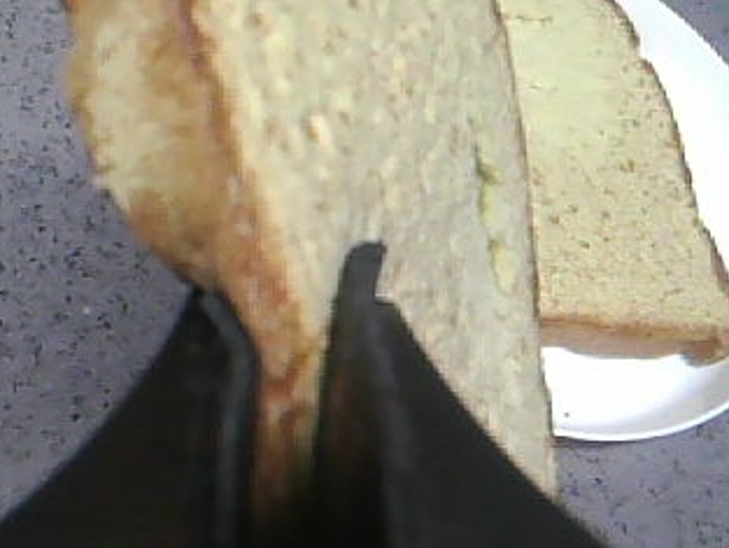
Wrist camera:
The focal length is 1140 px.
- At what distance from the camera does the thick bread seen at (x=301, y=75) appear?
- The thick bread seen at (x=301, y=75) is at a depth of 4.7in.
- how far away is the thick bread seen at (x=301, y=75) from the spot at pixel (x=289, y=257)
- Between the spot at pixel (x=289, y=257) and the thick bread seen at (x=301, y=75), the distance is 0.8in.
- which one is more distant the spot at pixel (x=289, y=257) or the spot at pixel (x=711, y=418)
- For the spot at pixel (x=289, y=257) versus the spot at pixel (x=711, y=418), the deeper object is the spot at pixel (x=711, y=418).
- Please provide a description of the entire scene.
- A dark two-fingered gripper holds a thick slice of bread with a browned crust in the foreground. Behind it, another slice of bread rests on a white plate. The plate stands on a grey speckled surface.
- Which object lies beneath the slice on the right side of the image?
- A white plate.
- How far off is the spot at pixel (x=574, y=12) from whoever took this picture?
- Seen from the camera, the spot at pixel (x=574, y=12) lies at a depth of 15.0in.
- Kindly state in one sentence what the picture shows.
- The picture shows a black gripper grasping a slice of bread above a speckled grey surface, with a second slice on a white plate nearby.
